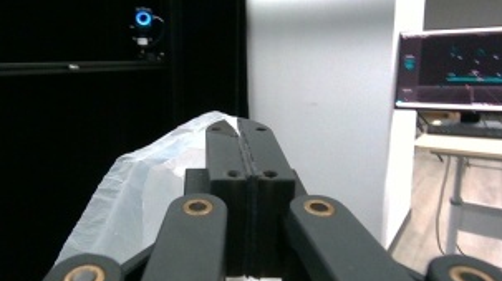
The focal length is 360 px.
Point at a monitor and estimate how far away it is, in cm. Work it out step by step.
Position in the image: (477, 70)
Opposite edges: (475, 28), (475, 111)
Size in the image = 111 - 28 = 83 px
Actual size: about 34.1 cm
Depth = focal length * actual size / size in the image = 360 * 34.1 / 83 = 147.9 cm
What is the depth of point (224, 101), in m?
1.640
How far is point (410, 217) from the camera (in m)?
2.262
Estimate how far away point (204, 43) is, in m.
1.609
